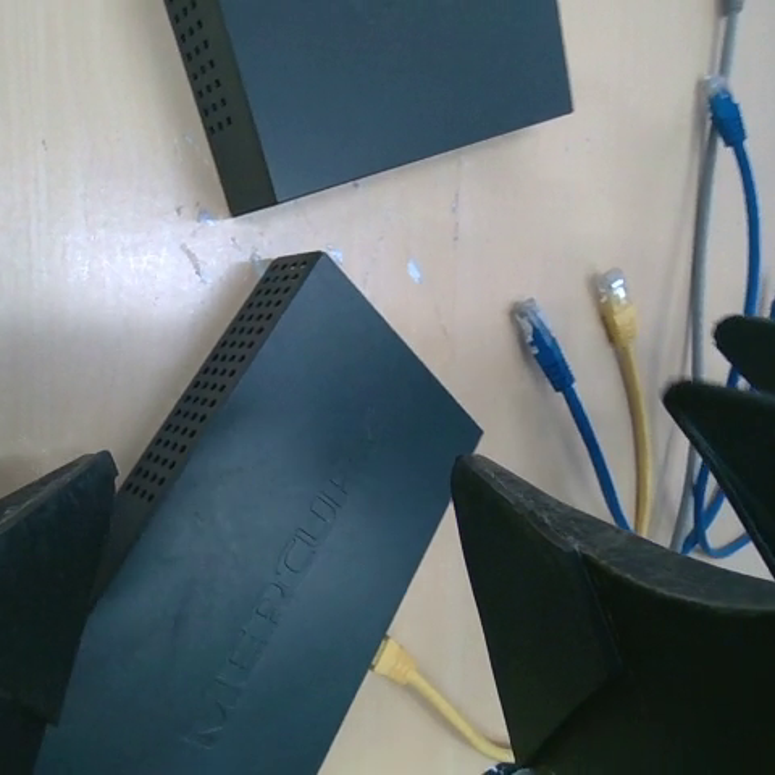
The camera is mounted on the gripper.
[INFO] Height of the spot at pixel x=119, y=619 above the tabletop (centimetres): 2.4
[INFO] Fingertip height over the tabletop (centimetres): 4.7
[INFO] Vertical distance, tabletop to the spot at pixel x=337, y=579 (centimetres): 2.3
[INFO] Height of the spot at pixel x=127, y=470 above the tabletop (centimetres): 0.0
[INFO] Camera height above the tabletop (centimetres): 16.8
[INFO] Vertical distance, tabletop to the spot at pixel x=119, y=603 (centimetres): 2.4
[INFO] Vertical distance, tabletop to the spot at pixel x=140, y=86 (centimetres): 0.0
